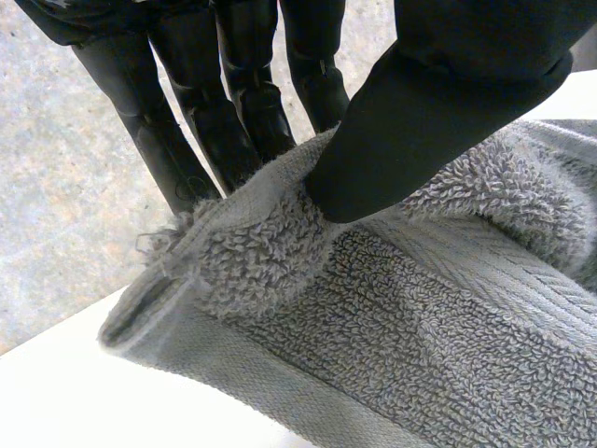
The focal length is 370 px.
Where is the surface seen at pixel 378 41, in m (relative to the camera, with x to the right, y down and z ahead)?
(0.160, -0.378, 0.740)

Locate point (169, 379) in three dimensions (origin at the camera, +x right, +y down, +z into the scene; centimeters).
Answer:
(-13.5, 15.8, 37.9)

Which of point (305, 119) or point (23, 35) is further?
point (305, 119)

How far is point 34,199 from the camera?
516mm

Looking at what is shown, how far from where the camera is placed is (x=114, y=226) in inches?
22.51

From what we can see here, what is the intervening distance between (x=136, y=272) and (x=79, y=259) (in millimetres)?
84

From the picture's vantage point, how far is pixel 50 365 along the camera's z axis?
46.3 cm

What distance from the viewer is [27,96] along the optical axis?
0.489m

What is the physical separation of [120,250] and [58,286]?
0.101m

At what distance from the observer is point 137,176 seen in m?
0.574

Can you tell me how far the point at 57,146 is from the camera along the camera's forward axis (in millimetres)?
516

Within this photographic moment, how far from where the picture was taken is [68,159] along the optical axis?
52.5 centimetres

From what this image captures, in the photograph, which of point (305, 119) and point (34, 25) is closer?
point (34, 25)

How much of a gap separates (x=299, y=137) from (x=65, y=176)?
1.292 feet

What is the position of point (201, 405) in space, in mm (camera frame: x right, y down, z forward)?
(-91, 166, 339)

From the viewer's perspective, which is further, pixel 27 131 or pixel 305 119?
pixel 305 119

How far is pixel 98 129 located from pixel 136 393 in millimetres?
378

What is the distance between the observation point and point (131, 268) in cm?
59.6

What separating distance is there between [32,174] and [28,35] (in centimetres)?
18.1

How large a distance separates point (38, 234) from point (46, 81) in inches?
8.44

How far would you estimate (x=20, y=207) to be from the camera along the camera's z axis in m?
0.510
